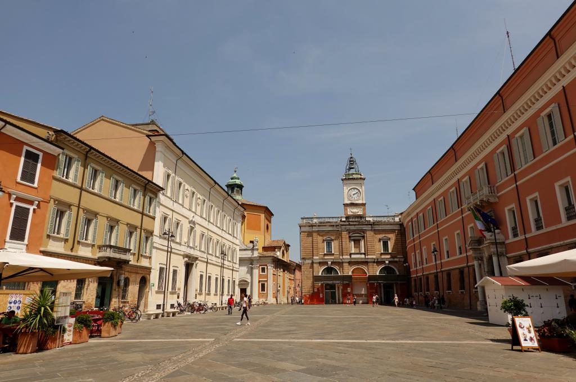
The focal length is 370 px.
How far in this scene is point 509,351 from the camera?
997cm

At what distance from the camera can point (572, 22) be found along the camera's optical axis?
17484mm

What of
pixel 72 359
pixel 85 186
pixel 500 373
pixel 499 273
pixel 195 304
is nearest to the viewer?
pixel 500 373

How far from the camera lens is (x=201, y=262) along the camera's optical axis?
35.0 metres

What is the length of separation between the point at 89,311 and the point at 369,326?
1225 cm

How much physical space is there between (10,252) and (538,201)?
2426cm

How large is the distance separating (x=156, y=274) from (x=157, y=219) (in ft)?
12.8

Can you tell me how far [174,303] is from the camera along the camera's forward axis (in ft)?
93.5

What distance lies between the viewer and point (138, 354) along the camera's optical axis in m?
9.88

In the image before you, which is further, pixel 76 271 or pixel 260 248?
pixel 260 248

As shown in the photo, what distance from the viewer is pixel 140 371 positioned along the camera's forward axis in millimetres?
7898

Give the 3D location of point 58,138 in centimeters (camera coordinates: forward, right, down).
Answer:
(1838, -1131, -259)

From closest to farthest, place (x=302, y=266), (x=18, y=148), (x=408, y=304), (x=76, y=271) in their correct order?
(x=76, y=271) → (x=18, y=148) → (x=408, y=304) → (x=302, y=266)

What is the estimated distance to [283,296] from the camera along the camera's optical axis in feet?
199

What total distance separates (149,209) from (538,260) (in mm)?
23142

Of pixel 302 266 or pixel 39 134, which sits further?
pixel 302 266

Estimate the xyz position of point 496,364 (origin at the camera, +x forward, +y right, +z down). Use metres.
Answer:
(8.33, 4.65, 3.86)

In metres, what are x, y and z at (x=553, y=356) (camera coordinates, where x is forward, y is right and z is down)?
(9.30, 6.61, 4.12)

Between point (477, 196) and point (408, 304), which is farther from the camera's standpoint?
point (408, 304)

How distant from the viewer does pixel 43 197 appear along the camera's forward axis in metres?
17.3

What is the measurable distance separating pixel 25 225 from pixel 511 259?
88.5 ft

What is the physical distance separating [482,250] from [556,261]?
61.6 ft

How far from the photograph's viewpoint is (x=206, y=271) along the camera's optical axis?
36.2 m
